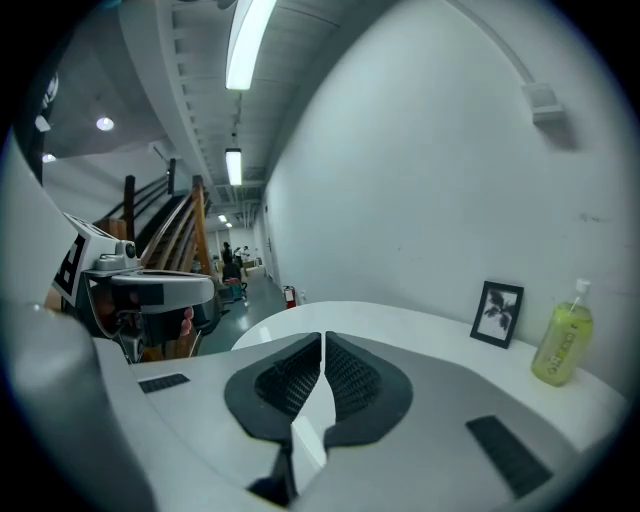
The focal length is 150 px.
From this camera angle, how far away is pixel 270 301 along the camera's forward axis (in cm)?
279.1

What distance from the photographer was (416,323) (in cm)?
42.7

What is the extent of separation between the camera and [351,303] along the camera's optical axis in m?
0.647

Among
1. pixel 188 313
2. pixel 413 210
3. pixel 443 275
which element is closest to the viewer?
pixel 188 313

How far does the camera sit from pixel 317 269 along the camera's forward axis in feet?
4.241

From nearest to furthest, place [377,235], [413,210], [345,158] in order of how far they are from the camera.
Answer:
1. [413,210]
2. [377,235]
3. [345,158]

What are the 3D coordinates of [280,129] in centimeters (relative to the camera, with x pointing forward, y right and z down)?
(172.2, -63.0, -184.7)

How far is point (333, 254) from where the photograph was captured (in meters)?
1.022

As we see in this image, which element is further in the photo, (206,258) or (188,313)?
(206,258)

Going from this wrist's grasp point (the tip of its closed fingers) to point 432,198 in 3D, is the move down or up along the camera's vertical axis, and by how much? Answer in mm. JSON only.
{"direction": "up", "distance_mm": 252}

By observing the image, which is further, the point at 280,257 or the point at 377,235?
the point at 280,257

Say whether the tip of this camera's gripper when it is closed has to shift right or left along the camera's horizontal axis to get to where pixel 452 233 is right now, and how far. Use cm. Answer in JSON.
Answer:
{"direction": "right", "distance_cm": 39.7}

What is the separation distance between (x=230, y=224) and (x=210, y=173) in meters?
1.852

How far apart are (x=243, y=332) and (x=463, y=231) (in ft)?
7.649

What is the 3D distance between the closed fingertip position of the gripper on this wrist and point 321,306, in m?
0.572

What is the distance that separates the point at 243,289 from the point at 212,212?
2.560m

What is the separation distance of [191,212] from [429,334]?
3029 mm

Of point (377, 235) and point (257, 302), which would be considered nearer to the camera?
point (377, 235)

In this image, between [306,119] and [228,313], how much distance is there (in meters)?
2.951

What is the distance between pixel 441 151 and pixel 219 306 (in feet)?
10.229

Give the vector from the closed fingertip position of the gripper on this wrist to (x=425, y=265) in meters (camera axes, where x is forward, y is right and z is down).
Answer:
(0.374, 0.363, -0.031)

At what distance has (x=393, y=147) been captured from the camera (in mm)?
489

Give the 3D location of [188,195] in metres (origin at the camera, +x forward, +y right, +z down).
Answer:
(1.708, -2.030, -0.953)

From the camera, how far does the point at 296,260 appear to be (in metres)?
1.798

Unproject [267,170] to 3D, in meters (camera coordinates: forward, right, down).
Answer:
(2.724, -1.168, -1.811)

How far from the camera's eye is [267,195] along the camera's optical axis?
3006 millimetres

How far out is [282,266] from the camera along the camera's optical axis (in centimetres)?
262.5
